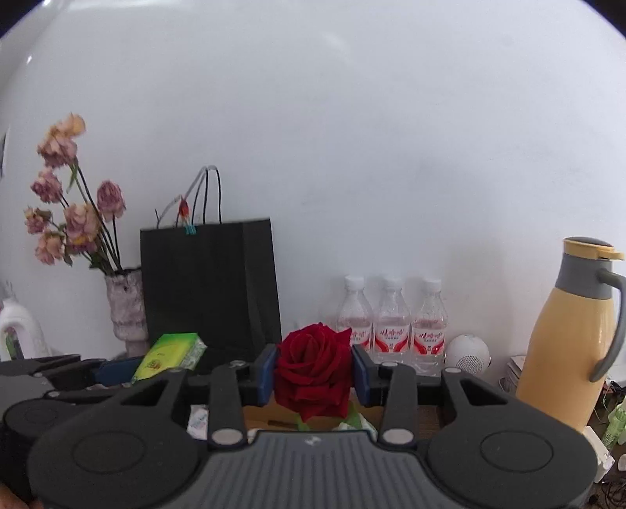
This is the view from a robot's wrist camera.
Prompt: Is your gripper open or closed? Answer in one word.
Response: Open

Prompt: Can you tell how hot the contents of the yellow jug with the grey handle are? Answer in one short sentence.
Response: No, I can't tell the temperature of what's inside the jug from a photo.

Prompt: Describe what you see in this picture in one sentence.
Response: Behind my black gripper and a red rose, a vase of dried pink flowers, a black paper bag, three clear bottles and a yellow jug stand in front of a white wall.

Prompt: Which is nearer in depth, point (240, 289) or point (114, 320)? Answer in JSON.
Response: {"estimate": "point (240, 289)"}

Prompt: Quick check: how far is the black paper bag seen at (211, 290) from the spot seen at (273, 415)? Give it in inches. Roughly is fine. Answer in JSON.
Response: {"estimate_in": 9}

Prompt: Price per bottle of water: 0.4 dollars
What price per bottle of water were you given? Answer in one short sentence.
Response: The price per bottle of water is 0.4 dollars.

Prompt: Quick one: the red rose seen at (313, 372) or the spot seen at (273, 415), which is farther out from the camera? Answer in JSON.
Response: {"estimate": "spot seen at (273, 415)"}

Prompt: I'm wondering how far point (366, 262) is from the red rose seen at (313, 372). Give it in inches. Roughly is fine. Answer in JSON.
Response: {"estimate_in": 15}

